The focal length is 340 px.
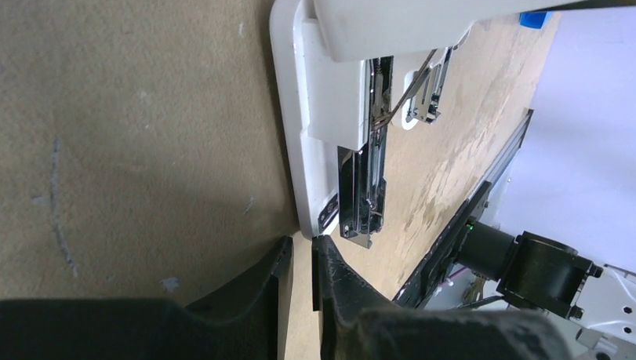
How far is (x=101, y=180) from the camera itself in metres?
0.081

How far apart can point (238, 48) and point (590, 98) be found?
627 millimetres

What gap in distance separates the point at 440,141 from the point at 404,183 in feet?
0.188

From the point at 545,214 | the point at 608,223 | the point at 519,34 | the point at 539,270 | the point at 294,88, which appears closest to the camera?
the point at 294,88

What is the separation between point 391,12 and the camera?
8.1cm

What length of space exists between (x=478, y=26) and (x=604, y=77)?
16.03 inches

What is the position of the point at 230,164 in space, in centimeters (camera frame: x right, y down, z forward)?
(-2.8, -0.5, 11.1)

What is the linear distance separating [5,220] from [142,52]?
4.5 cm

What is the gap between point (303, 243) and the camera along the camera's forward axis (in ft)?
0.541

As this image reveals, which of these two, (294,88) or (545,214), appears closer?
(294,88)

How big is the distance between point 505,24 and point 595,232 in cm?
53.3

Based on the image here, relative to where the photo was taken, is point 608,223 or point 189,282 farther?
point 608,223

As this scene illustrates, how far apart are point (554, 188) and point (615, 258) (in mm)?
168

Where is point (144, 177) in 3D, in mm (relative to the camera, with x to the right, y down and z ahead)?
(-46, -1, 89)

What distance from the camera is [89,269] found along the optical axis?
87 mm

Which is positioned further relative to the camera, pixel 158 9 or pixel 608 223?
pixel 608 223

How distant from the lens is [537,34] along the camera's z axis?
41.1 cm

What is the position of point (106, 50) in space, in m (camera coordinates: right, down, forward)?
(-0.045, -0.027, 0.072)

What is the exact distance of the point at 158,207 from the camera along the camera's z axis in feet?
0.313

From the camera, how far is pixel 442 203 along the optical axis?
1.171 ft

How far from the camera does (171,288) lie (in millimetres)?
110

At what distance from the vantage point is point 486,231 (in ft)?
1.396

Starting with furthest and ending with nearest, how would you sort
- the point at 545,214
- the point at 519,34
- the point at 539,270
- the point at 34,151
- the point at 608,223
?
the point at 545,214
the point at 608,223
the point at 539,270
the point at 519,34
the point at 34,151
